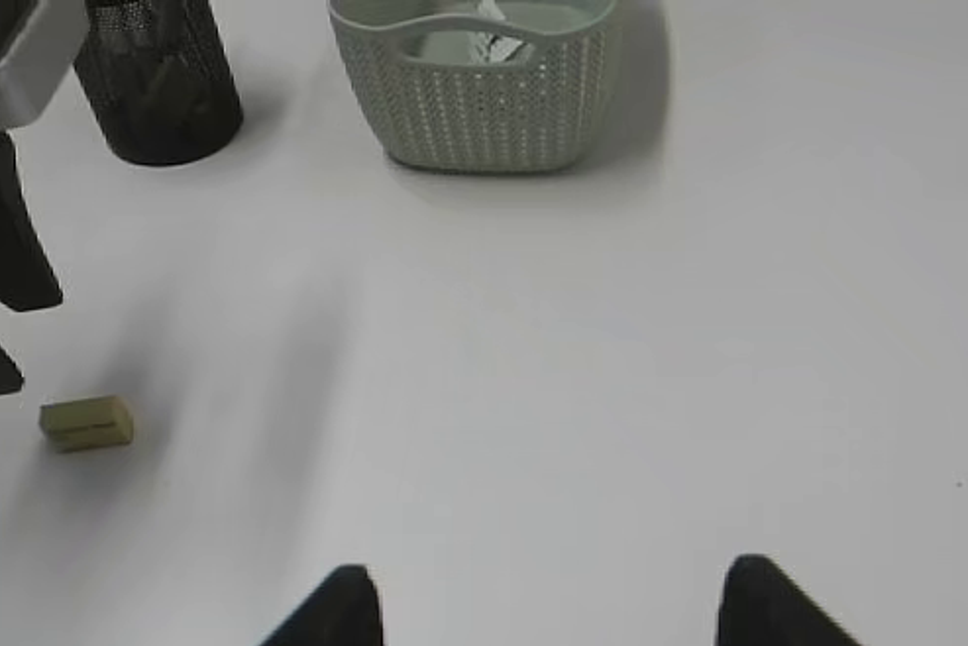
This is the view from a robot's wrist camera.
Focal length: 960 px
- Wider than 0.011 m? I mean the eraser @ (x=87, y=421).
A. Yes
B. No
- A
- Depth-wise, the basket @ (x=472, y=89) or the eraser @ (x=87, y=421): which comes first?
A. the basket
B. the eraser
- B
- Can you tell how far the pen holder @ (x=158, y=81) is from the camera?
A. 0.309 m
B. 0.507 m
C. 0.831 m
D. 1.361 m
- B
